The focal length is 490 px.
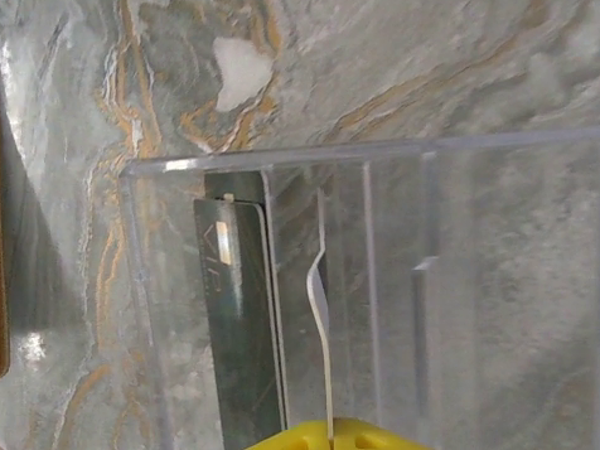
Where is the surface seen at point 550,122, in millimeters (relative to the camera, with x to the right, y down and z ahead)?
(78, -32, 151)

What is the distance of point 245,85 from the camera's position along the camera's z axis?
152 millimetres

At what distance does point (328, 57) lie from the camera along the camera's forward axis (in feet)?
0.494

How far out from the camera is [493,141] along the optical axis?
15.2cm

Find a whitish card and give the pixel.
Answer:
(322,311)

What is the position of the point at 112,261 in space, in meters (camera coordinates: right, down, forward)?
(-0.060, 0.012, 0.160)

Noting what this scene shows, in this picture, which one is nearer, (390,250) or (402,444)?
(402,444)

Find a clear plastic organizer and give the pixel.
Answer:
[483, 300]

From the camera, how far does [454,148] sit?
6.01 inches

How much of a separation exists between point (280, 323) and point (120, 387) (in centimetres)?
6.0

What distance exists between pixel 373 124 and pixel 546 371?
101mm

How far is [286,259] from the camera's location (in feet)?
0.521

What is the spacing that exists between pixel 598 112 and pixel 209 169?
4.81 inches

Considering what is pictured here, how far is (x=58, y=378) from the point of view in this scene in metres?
0.165

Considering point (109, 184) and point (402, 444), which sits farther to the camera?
point (109, 184)

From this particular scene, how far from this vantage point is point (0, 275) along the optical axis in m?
0.147

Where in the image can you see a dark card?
(241, 325)

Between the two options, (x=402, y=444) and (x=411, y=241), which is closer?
(x=402, y=444)

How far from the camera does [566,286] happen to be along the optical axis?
0.516 feet

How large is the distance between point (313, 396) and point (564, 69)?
13.1 centimetres
